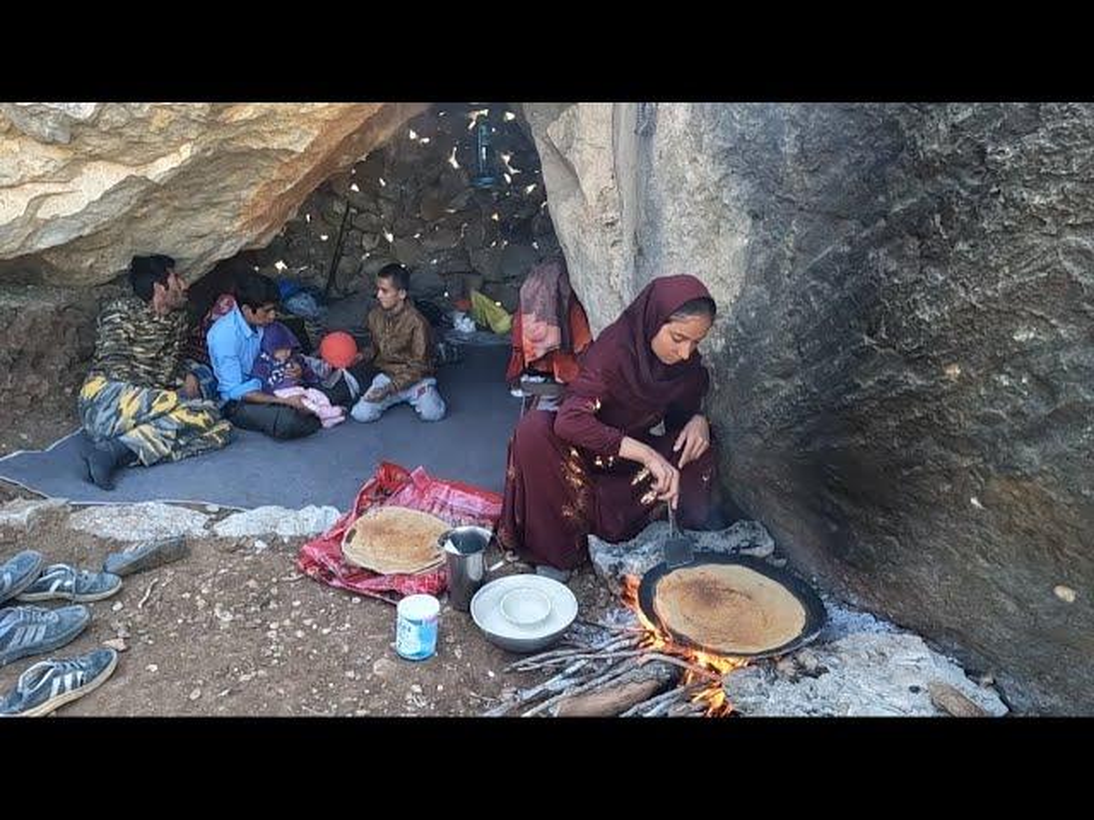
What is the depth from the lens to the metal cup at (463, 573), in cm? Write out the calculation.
Opposite edges: (466, 525), (466, 611)
Real size across the line of sight ≈ 34.5 cm
Apparent size = 611 - 525 = 86 px
Focal length ≈ 820 px
Depth = focal length * real size / apparent size = 820 * 34.5 / 86 = 329.0 cm
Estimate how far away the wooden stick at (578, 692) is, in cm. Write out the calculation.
Opposite edges: (522, 710), (638, 667)
Real size across the line of sight ≈ 42.0 cm
Apparent size = sqrt((638 - 522)^2 + (710 - 667)^2) = 124 px
Depth = focal length * real size / apparent size = 820 * 42.0 / 124 = 277.7 cm
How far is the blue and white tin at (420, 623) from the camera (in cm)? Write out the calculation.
Opposite edges: (417, 593), (417, 661)
Real size across the line of sight ≈ 24.8 cm
Apparent size = 661 - 593 = 68 px
Depth = focal length * real size / apparent size = 820 * 24.8 / 68 = 299.1 cm
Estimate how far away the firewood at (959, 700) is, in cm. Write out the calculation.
Opposite edges: (929, 682), (981, 717)
Real size across the line of sight ≈ 19.2 cm
Apparent size = sqrt((981 - 929)^2 + (717 - 682)^2) = 63 px
Depth = focal length * real size / apparent size = 820 * 19.2 / 63 = 249.9 cm
